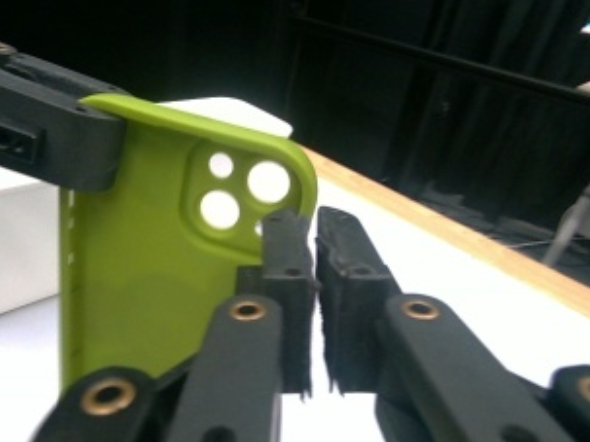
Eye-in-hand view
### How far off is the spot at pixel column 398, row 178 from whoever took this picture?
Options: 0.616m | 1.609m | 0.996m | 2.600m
1.609m

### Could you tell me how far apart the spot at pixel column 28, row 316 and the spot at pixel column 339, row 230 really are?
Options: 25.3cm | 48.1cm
25.3cm

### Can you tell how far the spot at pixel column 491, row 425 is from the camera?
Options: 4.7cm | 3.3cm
4.7cm

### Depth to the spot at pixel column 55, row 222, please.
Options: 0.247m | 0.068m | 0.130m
0.247m

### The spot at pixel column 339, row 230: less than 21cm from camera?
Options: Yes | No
Yes

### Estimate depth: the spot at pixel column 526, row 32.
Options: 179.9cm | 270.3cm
179.9cm

